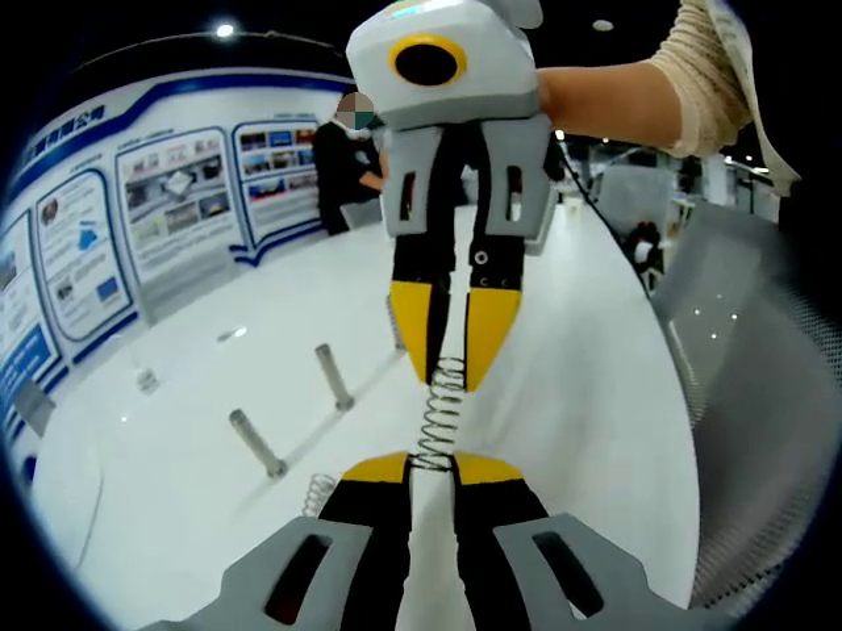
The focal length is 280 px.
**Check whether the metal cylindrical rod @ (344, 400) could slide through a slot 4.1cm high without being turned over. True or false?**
false

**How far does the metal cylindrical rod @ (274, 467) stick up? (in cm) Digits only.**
5.8

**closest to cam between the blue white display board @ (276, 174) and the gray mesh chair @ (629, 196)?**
gray mesh chair

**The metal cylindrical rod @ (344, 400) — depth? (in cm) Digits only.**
21.1

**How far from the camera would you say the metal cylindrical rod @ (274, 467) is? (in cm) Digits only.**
15.2

